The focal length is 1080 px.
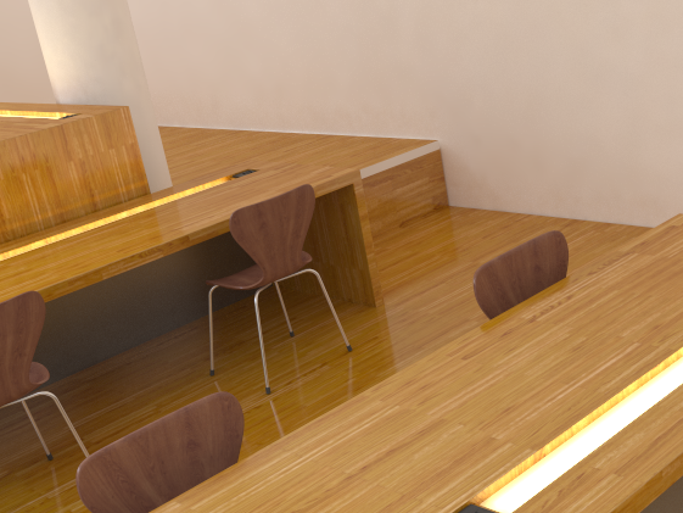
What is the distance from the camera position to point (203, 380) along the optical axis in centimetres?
424

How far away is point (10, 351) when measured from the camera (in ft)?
10.9

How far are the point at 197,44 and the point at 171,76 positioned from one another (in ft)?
1.51

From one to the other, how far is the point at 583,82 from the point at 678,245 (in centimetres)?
227

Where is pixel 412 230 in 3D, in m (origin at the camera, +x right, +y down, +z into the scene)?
(0.37, -0.13, 5.65)

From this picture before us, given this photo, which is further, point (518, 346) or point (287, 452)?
point (518, 346)

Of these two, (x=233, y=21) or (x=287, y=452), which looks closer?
(x=287, y=452)

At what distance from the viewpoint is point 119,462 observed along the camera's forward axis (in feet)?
7.17

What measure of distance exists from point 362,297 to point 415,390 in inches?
92.7

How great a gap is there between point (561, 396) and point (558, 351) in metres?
0.23

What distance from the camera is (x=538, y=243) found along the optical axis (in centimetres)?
293

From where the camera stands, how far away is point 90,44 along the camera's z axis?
5.02m

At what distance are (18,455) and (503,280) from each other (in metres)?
2.00

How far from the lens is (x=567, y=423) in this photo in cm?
208

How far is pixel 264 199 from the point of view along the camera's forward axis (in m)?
4.30

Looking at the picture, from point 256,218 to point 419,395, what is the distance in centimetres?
167

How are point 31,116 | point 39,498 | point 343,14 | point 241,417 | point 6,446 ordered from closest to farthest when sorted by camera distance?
point 241,417 < point 39,498 < point 6,446 < point 31,116 < point 343,14

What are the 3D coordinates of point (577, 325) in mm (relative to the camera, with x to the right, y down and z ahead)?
(561, 165, 2527)

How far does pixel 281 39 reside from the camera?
261 inches

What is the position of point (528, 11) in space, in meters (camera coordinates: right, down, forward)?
(0.90, -1.17, 5.15)

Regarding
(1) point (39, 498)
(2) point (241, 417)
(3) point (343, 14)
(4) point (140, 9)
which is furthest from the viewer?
(4) point (140, 9)

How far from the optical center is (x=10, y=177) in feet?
14.3

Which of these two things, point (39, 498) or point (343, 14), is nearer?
point (39, 498)
